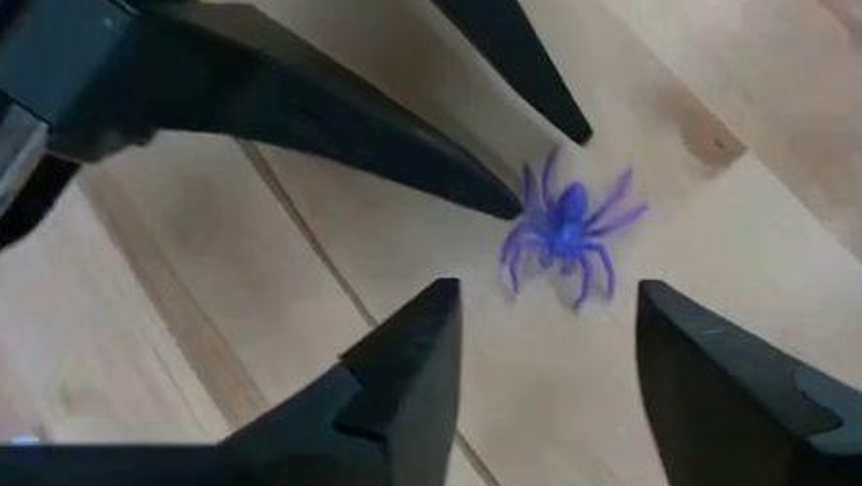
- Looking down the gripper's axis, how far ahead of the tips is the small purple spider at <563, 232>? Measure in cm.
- 2.9 centimeters.
